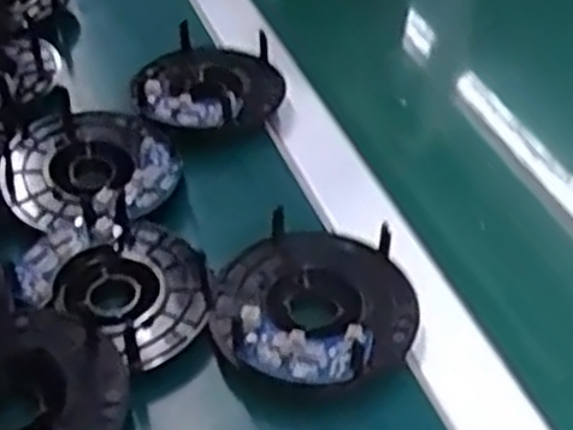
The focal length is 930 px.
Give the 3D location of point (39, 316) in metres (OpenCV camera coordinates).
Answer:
(-0.122, 0.050, 0.459)

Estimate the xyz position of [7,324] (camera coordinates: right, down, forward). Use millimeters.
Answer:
(-138, 54, 461)

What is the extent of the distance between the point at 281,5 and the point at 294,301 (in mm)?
448

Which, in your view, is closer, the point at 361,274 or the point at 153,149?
the point at 361,274

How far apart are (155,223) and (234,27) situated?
44.3cm

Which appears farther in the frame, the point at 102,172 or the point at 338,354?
the point at 102,172

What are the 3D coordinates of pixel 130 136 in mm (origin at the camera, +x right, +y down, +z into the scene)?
(-97, -49, 577)

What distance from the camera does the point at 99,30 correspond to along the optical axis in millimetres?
736

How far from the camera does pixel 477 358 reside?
21.23 inches

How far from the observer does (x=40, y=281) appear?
47.0 centimetres

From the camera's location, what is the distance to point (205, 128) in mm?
581

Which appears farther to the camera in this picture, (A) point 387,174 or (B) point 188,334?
(A) point 387,174

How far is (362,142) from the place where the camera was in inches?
38.77

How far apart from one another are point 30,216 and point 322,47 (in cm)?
42.5

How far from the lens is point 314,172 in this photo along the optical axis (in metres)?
0.641

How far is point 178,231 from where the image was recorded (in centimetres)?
52.3

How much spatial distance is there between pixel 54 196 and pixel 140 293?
0.095 m

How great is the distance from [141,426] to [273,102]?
9.42 inches

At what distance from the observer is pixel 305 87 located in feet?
2.159

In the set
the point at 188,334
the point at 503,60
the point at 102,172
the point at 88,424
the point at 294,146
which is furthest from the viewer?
the point at 503,60

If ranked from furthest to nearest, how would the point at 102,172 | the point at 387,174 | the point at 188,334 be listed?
the point at 387,174
the point at 102,172
the point at 188,334

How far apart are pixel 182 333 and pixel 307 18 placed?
0.460 m

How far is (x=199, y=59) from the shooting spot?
637mm
